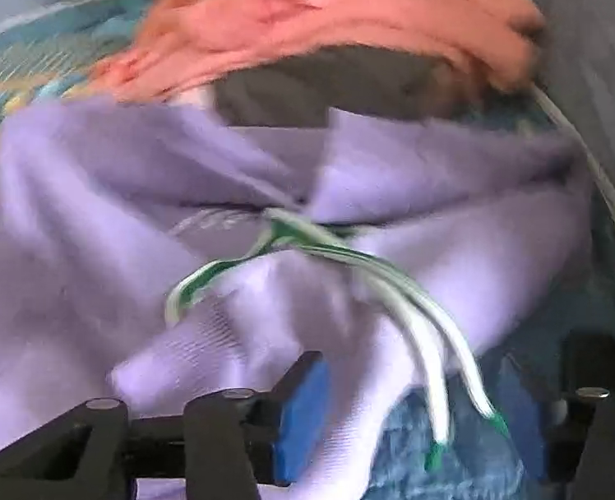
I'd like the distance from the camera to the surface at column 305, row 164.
Seen from the camera, the surface at column 305, row 164 lies at a depth of 34.6 centimetres.

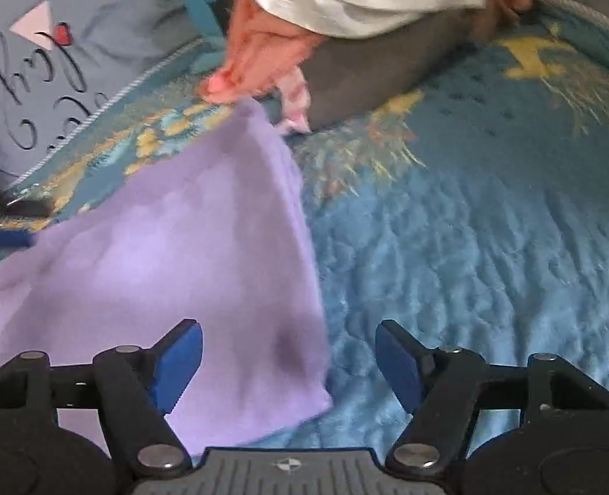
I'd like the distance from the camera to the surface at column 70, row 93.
Seen from the camera, the surface at column 70, row 93 lies at a depth of 70.0 centimetres.

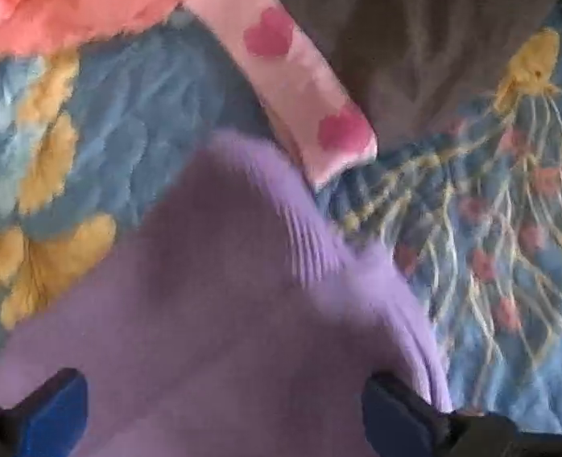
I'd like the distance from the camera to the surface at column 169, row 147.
Seen from the camera, the surface at column 169, row 147 lies at a depth of 25.8 centimetres.

